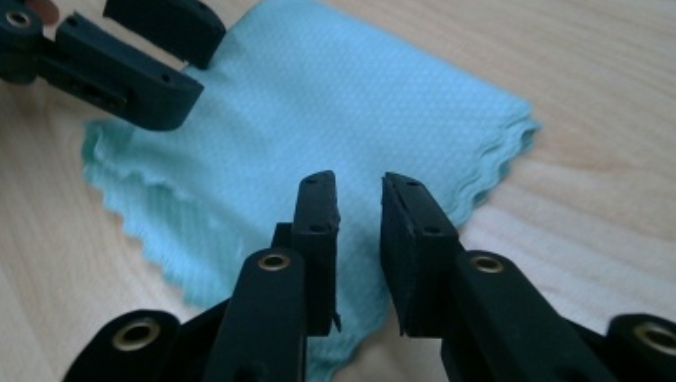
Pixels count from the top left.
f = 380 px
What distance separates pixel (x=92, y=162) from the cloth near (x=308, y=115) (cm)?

8.8 cm

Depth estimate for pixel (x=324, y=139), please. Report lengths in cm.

13.5 cm

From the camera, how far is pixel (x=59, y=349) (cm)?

11.6 cm

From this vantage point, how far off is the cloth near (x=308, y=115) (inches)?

5.8 in

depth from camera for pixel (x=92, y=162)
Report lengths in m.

0.148 m

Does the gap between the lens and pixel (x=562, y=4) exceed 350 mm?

No

